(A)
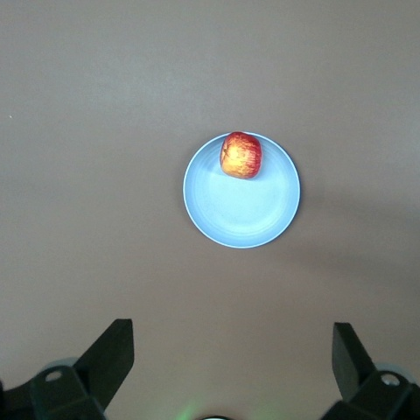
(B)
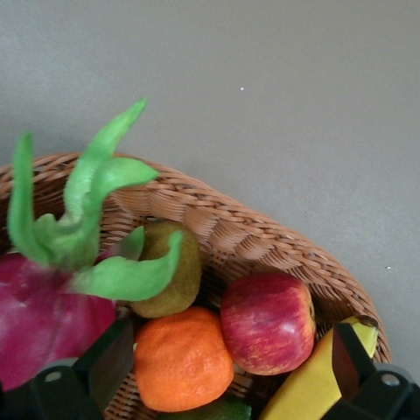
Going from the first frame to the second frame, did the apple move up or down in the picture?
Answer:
down
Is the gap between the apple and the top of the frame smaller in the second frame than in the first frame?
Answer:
no
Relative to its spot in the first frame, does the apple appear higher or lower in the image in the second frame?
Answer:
lower
